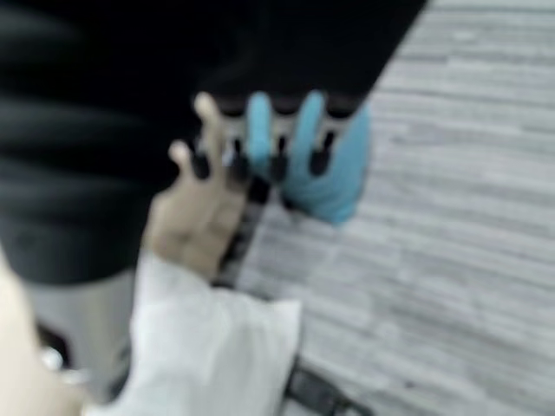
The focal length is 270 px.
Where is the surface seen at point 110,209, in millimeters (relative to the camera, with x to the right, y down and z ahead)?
(-34, -3, 61)

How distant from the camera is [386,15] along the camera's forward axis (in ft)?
0.20

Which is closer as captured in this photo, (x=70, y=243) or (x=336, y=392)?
(x=70, y=243)

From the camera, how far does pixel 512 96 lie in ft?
2.04

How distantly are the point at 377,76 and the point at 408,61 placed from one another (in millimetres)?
829

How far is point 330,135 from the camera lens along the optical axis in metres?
0.12

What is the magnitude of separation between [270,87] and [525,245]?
27.12 inches

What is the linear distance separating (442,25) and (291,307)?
832mm

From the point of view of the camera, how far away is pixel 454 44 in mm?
700

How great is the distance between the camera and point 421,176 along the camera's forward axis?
62.9 centimetres

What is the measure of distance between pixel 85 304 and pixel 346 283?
0.59m

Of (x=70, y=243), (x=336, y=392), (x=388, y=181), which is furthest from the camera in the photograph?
(x=388, y=181)

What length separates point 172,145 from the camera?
0.06 m

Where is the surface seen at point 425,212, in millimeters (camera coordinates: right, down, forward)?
(354, -19, 604)

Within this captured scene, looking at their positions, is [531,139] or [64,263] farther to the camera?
[531,139]

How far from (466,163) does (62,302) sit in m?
0.75

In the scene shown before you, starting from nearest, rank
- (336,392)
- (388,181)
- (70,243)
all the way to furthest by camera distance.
(70,243), (336,392), (388,181)

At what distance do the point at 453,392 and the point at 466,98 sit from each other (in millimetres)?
638

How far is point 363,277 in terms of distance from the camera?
1.955 feet

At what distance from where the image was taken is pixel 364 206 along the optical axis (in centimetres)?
64.1

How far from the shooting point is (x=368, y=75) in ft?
0.25

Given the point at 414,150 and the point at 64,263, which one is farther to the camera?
the point at 414,150

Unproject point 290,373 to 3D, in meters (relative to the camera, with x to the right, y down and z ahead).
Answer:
(0.054, 0.311, 0.561)
